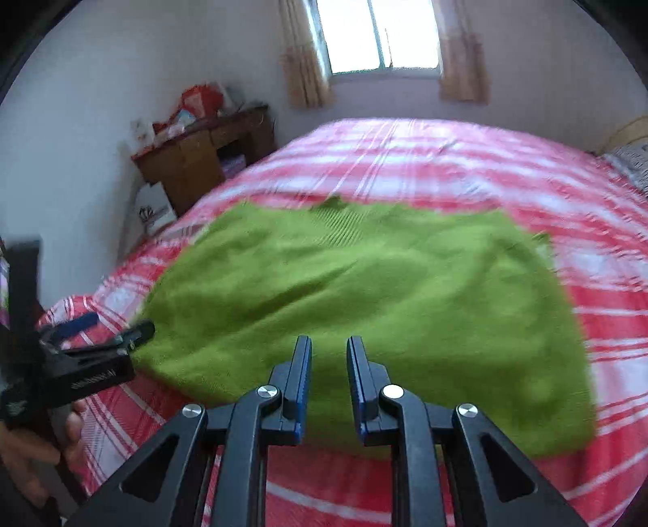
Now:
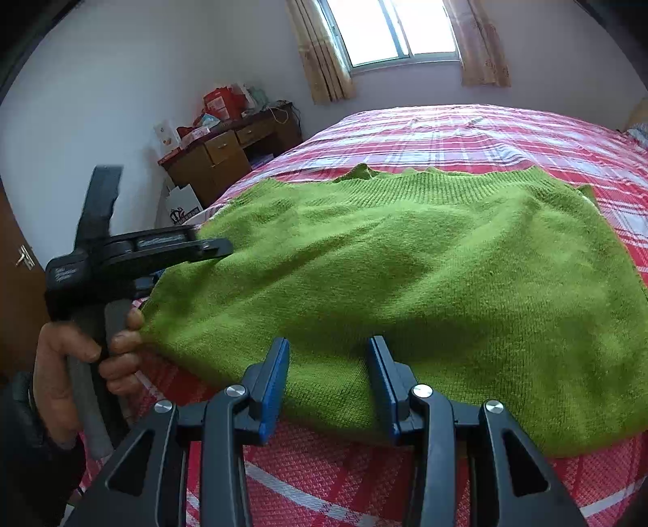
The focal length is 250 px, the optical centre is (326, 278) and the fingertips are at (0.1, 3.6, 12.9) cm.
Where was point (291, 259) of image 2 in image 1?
[268, 302]
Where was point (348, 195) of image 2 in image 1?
[321, 230]
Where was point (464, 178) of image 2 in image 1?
[431, 221]
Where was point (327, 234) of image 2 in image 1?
[301, 275]
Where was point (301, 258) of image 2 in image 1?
[278, 301]
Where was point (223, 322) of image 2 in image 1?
[214, 355]
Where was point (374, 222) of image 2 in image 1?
[346, 265]
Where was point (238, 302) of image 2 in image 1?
[225, 337]
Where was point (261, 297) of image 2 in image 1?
[245, 334]
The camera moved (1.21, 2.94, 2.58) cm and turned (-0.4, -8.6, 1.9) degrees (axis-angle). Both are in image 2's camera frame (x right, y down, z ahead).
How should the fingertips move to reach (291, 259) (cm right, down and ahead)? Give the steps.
Same point in image 1: (268, 302)
Lens distortion: small
With the camera's turn undone = (268, 302) rotated by (0.4, 8.6, -1.9) degrees = (307, 301)
Disparity in y = 301 - 259 = 42 px
Pixels from centre = 301 - 278 = 23 px
Depth = (focal length * move down - pixels from centre * move ahead) / disparity = (250 * 2.94 - 23 * 2.58) / 42 = (735 - 59.34) / 42 = 675.66 / 42 = 16.1 cm
Right of the camera = (x - centre x) * depth / focal length = (291 - 326) * 16.1 / 250 = -2.3 cm
Down from the camera = (y - centre y) * depth / focal length = (259 - 278) * 16.1 / 250 = -1.2 cm
Offset = (right, down, depth) - fingertips = (-2.3, -1.2, 16.1) - (0.1, 3.6, 12.9) = (-2.4, -4.8, 3.2) cm
Between the fingers? no
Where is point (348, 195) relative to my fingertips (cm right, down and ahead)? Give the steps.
Same point in image 1: (321, 230)
Lens distortion: too large to triangulate
Estimated depth ≈ 24.6 cm
Right of the camera ≈ 2.2 cm
Down from the camera ≈ -8.6 cm
Offset = (right, down, depth) - fingertips = (2.2, -8.6, 24.6) - (0.1, 3.6, 12.9) = (2.1, -12.2, 11.7) cm
Between the fingers? no
